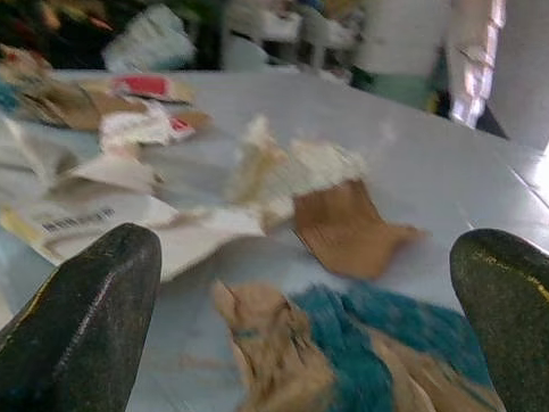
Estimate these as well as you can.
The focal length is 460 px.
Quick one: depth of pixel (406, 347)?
The depth is 0.229m.
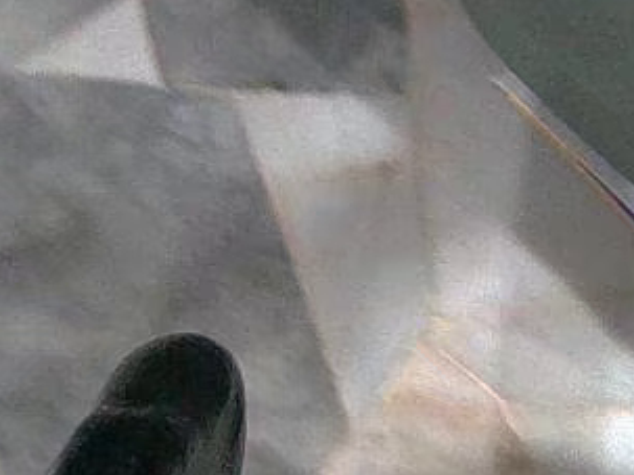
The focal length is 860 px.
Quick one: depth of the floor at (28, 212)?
The depth is 0.817m.
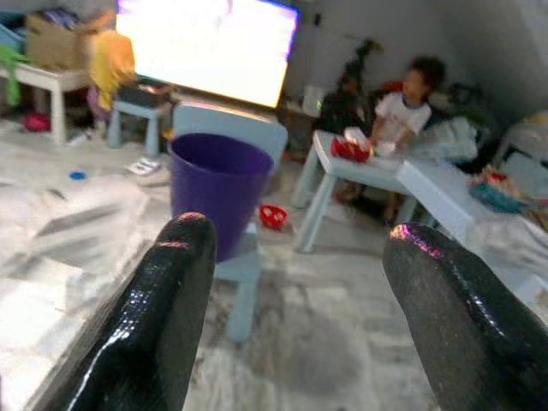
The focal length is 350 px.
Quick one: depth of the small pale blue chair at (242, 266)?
The depth is 1.003m.
